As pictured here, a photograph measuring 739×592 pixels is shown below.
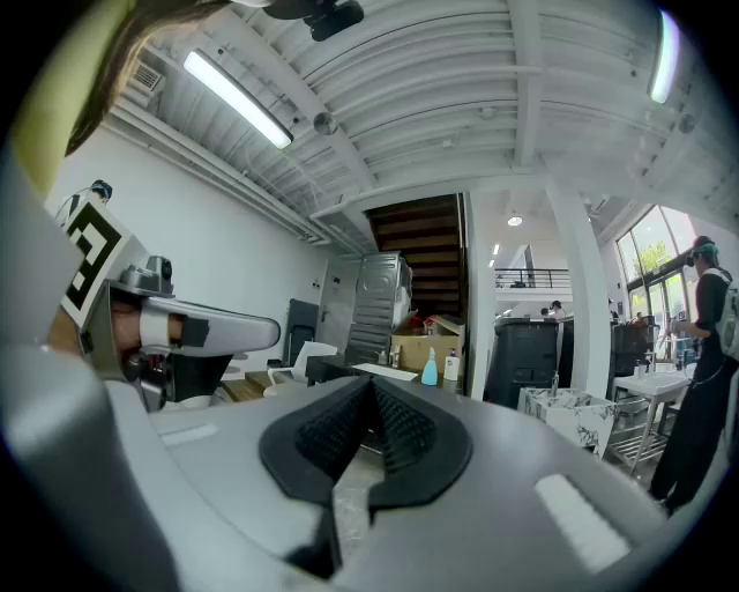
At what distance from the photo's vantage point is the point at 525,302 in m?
4.467

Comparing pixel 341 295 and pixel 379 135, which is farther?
pixel 341 295

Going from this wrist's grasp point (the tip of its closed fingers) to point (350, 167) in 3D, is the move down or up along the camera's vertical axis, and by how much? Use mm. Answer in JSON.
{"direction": "up", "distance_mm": 1417}

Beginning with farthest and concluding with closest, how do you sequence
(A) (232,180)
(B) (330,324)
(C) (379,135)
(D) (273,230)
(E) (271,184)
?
(B) (330,324) > (D) (273,230) > (E) (271,184) > (A) (232,180) > (C) (379,135)

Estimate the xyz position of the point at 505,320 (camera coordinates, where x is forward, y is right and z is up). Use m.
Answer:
(1.322, 1.177, -0.246)

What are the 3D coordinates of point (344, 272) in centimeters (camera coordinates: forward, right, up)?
(405.6, -65.2, 49.1)

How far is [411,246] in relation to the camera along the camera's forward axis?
252.0cm

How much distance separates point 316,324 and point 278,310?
758mm

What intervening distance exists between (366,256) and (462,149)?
61.47 inches

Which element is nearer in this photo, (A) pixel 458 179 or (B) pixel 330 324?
(A) pixel 458 179

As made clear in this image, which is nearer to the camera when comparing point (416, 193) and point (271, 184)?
point (416, 193)

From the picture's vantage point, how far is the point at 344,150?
4.716 feet

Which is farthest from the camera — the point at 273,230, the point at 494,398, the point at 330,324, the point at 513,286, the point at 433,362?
the point at 513,286

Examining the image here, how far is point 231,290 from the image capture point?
6.563 ft

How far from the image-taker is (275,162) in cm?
173.5

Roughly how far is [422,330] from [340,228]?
215.5cm

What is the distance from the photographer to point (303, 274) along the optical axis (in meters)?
3.084

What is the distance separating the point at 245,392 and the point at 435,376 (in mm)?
2134

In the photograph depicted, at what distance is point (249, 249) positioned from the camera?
222.4cm

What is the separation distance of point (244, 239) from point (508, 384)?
11.511ft

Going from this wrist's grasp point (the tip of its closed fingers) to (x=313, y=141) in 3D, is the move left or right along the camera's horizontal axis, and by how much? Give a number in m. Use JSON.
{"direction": "left", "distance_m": 0.625}

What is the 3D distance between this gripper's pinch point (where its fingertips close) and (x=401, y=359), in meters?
1.351

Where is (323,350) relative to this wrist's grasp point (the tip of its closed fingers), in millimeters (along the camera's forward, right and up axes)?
(1617, -495, -545)

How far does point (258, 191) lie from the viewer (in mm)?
1943

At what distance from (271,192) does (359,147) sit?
1617 mm

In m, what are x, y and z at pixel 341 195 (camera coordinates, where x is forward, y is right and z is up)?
(2.273, -0.442, 1.379)

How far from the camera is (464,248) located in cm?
261.9
